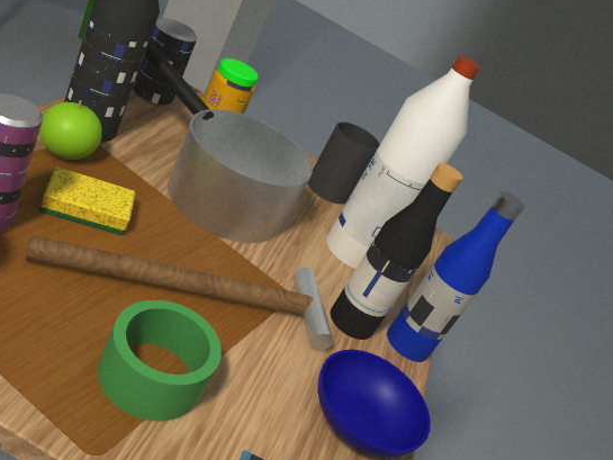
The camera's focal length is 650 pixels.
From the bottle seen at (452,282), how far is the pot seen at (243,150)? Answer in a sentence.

The distance of the bottle seen at (452,282) from the pot seen at (243,150) is about 36.8 centimeters.

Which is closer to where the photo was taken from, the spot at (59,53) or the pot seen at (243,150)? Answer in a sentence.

Of the pot seen at (243,150) and the spot at (59,53), the one nearer the lens is the pot seen at (243,150).

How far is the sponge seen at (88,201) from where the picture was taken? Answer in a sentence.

The distance from the camera to the sponge seen at (88,201) is 71.8 centimeters.

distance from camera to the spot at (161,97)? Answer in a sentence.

The distance between the lens and the spot at (161,97) is 101.2 centimeters.

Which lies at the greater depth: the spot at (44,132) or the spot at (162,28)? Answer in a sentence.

Of the two, the spot at (44,132) and the spot at (162,28), the farther is the spot at (162,28).

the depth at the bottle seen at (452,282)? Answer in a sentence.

The bottle seen at (452,282) lies at roughly 73.4 centimeters from the camera.

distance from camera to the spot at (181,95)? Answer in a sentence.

In this image, the depth of the spot at (181,95) is roughly 87.1 centimeters.

